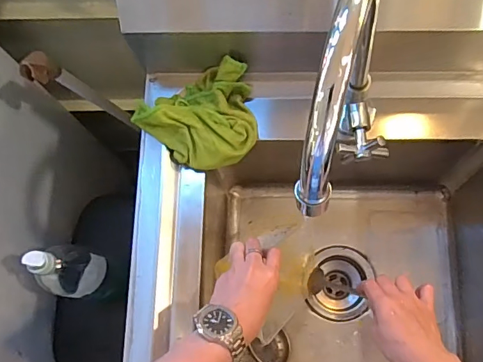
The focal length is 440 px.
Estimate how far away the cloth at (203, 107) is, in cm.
51.6
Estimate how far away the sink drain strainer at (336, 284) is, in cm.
71.4
